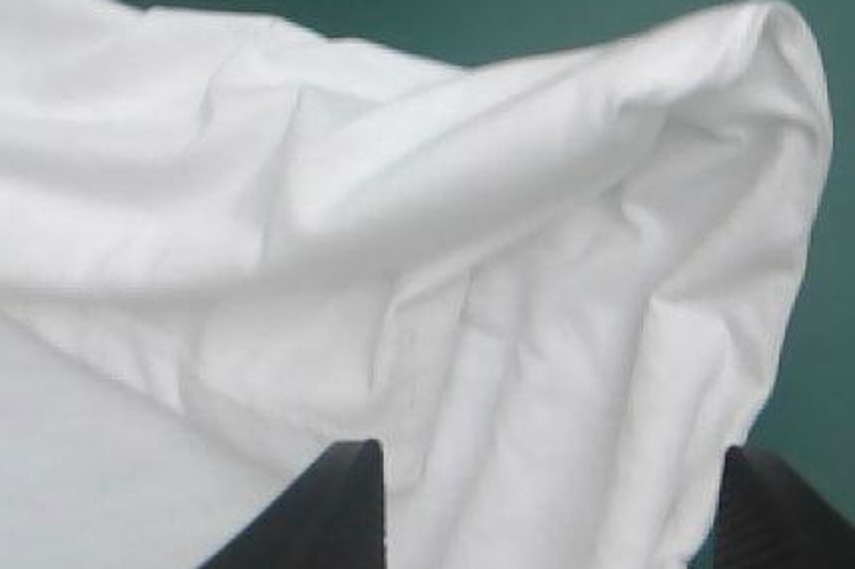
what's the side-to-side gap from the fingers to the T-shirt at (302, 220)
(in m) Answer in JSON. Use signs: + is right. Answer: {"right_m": -0.064}
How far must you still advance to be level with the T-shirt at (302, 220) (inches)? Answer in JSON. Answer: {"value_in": 5.6}
